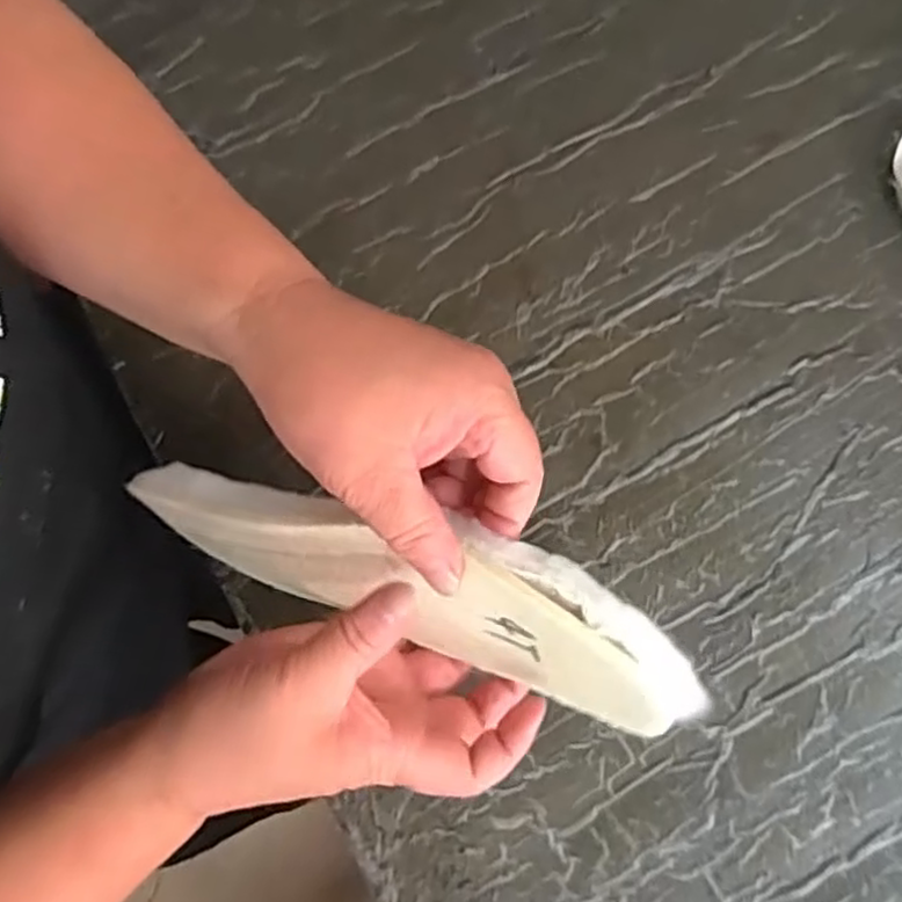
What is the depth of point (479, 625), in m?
0.318
